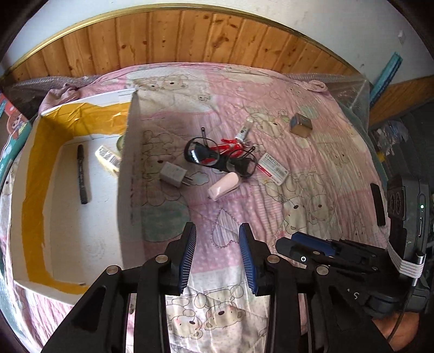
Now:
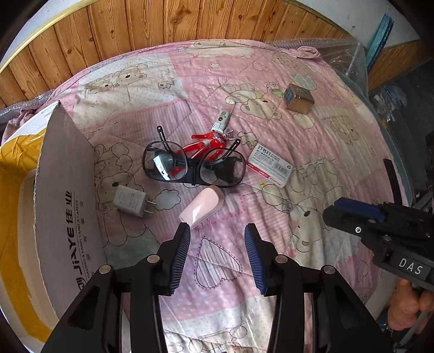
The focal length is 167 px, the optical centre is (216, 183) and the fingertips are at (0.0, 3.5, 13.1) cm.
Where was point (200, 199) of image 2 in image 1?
[223, 181]
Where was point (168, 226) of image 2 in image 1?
[198, 197]
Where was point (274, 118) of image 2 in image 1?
[280, 137]
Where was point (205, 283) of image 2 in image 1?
[218, 242]
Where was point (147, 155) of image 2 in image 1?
[190, 146]
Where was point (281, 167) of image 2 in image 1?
[280, 170]
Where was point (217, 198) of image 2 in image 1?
[235, 182]
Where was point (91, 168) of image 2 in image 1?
[140, 146]
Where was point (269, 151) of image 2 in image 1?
[273, 159]
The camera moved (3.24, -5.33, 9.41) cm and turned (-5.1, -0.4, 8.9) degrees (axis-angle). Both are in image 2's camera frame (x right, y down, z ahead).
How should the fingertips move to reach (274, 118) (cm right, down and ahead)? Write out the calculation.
Match in image 1: (280, 137)
Lens distortion: too large to triangulate
Estimated depth: about 29.2 cm
Right of the camera: about 11.2 cm
Down from the camera: about -12.7 cm
Offset = (right, down, depth) - fingertips = (11.2, -12.7, 29.2) - (0.0, 3.5, 13.1) = (11.2, -16.2, 16.1) cm
Would closing now pinch that exact spot? no
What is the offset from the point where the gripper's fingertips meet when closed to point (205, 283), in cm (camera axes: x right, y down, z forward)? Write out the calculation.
Match in image 1: (218, 242)
Lens distortion: too large to triangulate
Estimated depth: about 18.6 cm
Right of the camera: about -1.5 cm
Down from the camera: about 12.6 cm
Offset = (right, down, depth) - fingertips = (-1.5, 12.6, 18.6) - (0.0, 3.5, 13.1) = (-1.5, 9.1, 5.5) cm
Would closing now pinch that exact spot? no
